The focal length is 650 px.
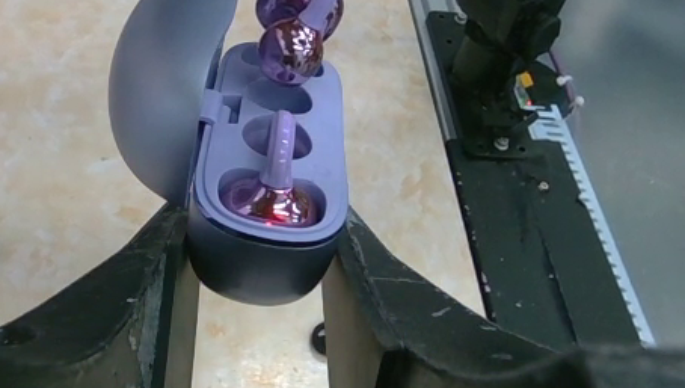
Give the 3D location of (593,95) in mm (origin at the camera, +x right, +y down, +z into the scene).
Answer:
(257, -103, 705)

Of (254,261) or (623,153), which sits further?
(623,153)

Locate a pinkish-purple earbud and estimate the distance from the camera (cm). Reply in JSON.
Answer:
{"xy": [290, 20], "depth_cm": 12.2}

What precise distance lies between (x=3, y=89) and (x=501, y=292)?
1.478ft

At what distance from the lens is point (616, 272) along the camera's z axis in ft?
1.896

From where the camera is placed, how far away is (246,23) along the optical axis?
65.4cm

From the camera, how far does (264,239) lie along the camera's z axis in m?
0.103

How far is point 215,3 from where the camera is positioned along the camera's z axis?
0.117 meters

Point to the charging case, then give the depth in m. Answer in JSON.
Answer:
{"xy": [272, 277], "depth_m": 0.110}

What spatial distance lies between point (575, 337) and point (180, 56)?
19.03 inches

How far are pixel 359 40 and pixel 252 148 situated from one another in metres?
0.584

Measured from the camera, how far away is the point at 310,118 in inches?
4.88

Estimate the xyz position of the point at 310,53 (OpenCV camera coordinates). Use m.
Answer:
(-0.006, -0.027, 0.123)

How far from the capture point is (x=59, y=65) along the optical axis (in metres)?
0.562

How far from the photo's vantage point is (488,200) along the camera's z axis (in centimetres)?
59.3

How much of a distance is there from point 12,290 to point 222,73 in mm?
388

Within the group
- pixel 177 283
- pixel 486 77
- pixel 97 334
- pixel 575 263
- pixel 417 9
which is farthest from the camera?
pixel 417 9

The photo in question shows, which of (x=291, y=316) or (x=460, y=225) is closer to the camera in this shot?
(x=291, y=316)

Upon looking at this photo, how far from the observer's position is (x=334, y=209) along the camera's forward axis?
0.366 feet
